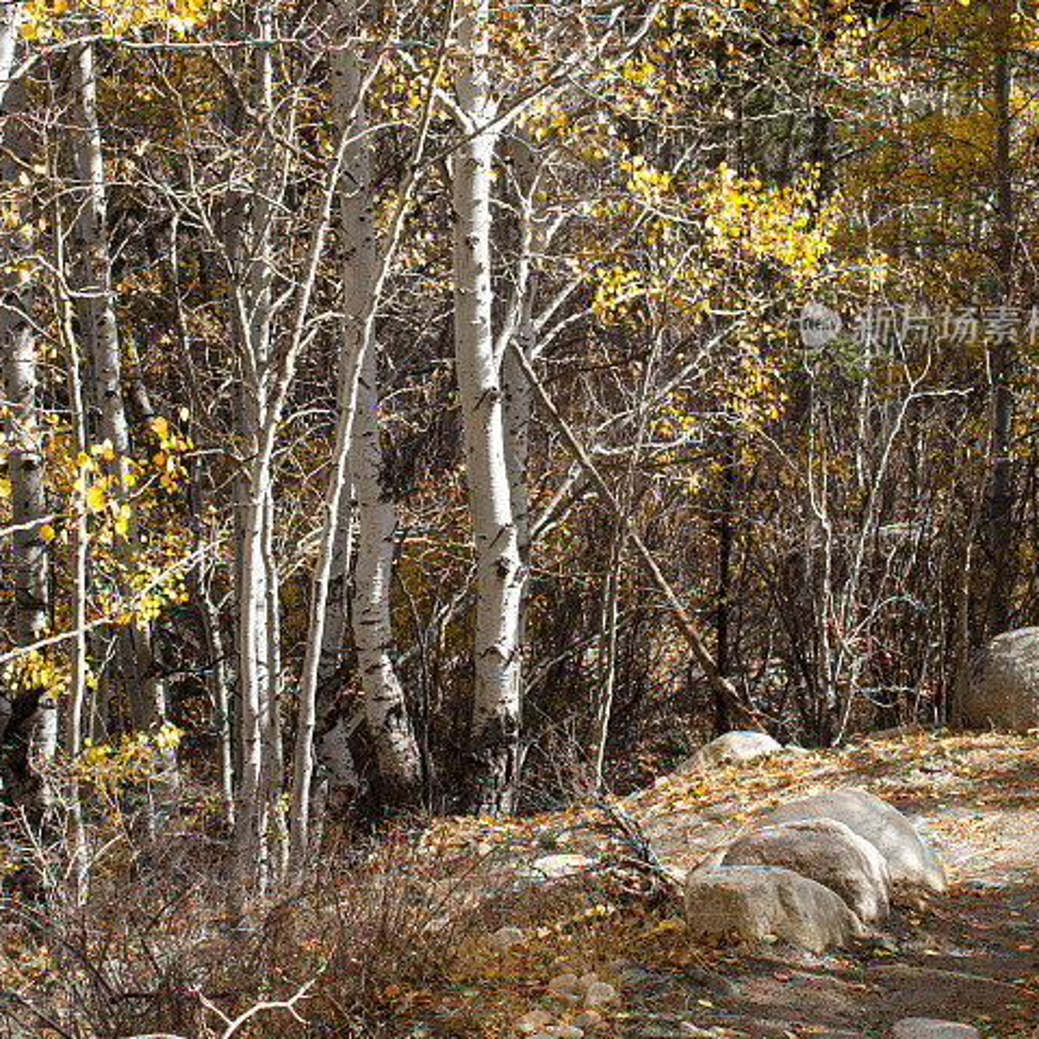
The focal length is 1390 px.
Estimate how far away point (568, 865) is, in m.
5.508
